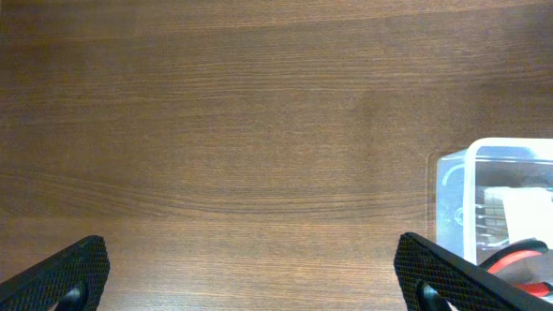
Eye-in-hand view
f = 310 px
**Question:** which way to nudge the arm for the pliers, left or right
**Answer:** Right

**Question:** How far ahead, along the approach direction, is the pliers from the gripper fingers in centimetres? Roughly is fine.
**Answer:** 20 centimeters

